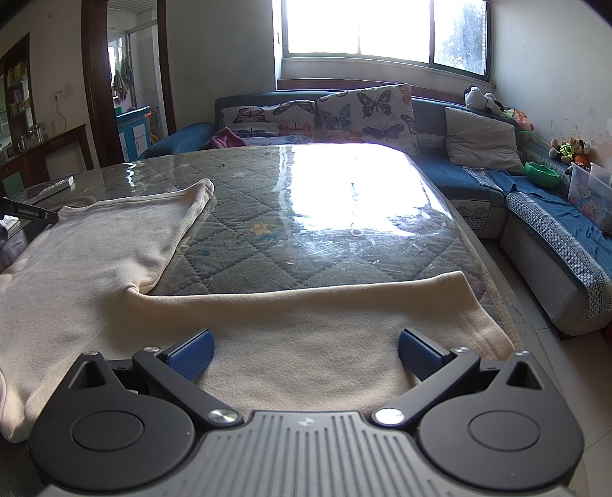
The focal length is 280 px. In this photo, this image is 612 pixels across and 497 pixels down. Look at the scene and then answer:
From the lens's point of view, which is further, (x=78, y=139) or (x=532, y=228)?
(x=78, y=139)

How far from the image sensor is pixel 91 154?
186.8 cm

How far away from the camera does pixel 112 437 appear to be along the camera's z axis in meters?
0.04

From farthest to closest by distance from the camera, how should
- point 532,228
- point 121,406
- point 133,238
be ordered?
point 532,228
point 133,238
point 121,406

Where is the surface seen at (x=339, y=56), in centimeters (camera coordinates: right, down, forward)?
(31.1, -187.0, 202.8)

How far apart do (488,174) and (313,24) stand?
197.5cm

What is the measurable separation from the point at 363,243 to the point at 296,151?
30.1 cm

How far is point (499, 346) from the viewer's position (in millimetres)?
134

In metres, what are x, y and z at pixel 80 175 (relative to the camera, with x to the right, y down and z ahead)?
(-0.571, -0.231, 0.532)

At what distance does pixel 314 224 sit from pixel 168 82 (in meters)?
2.11

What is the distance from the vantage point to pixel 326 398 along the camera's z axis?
12.8 cm

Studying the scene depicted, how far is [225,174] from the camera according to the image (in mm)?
388

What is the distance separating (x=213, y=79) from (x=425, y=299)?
6.800 ft

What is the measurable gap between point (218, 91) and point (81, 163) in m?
1.45

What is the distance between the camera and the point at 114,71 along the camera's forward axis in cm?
225.8

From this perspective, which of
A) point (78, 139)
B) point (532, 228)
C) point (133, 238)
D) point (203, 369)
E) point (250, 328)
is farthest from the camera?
point (78, 139)

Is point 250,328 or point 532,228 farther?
point 532,228

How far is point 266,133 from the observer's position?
60.38 inches

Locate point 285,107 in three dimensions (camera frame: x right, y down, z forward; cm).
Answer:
(-11.9, -96.9, 154.9)

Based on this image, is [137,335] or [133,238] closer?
[137,335]

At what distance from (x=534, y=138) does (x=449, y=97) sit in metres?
0.81

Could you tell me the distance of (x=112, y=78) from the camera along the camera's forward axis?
2264 mm

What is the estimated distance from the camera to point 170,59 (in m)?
1.47
